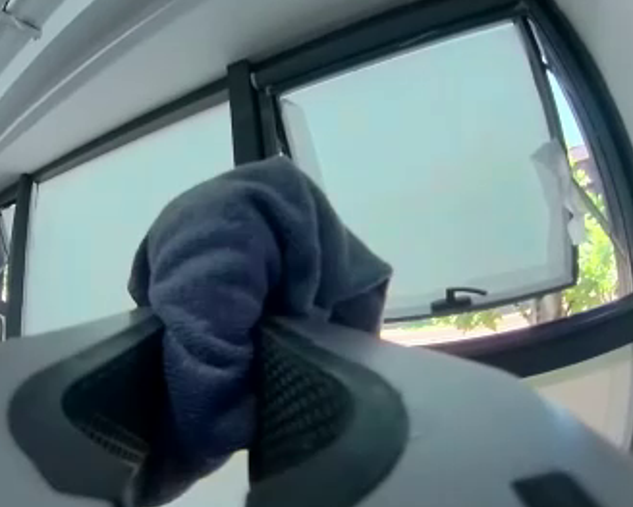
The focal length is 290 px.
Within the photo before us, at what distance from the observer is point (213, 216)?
0.302 feet

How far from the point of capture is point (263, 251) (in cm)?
9.7

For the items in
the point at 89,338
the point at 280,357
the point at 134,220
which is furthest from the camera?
the point at 134,220

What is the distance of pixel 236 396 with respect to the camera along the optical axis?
10.1 centimetres

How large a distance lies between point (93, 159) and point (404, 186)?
1380 mm

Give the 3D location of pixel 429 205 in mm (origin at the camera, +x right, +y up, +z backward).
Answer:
(336, 129, -888)

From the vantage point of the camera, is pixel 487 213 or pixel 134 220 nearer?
pixel 487 213

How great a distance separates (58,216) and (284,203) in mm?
1741

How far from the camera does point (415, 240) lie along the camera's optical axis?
0.924 meters

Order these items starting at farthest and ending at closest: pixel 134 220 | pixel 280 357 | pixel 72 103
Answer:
pixel 134 220 > pixel 72 103 > pixel 280 357

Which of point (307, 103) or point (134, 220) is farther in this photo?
point (134, 220)

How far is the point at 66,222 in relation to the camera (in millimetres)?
1165

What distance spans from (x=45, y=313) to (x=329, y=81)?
1859 millimetres

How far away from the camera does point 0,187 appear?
130.0 cm

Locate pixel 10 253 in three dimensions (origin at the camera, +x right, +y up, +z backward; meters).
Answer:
(-1.808, -0.152, -1.191)

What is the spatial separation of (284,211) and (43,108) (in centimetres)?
131.6

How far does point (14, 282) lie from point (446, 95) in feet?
7.595

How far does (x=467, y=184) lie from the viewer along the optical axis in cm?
85.1

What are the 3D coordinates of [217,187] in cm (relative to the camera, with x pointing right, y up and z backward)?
(-3.4, 2.2, -9.6)

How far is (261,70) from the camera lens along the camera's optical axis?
2.415 feet

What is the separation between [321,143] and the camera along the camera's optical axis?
894 mm

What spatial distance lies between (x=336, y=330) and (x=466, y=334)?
1.003 metres

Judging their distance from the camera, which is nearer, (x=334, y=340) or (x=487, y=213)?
(x=334, y=340)
